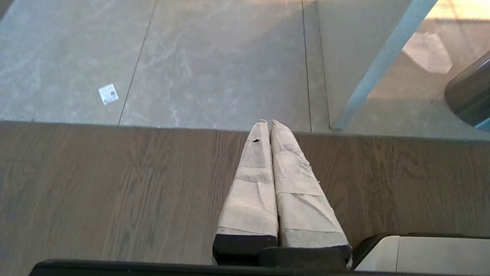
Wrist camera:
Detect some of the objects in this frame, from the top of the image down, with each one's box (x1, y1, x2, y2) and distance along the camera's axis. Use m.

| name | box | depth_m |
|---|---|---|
| metal trash can | [445, 51, 490, 131] | 0.769 |
| small white paper label | [98, 84, 119, 106] | 0.874 |

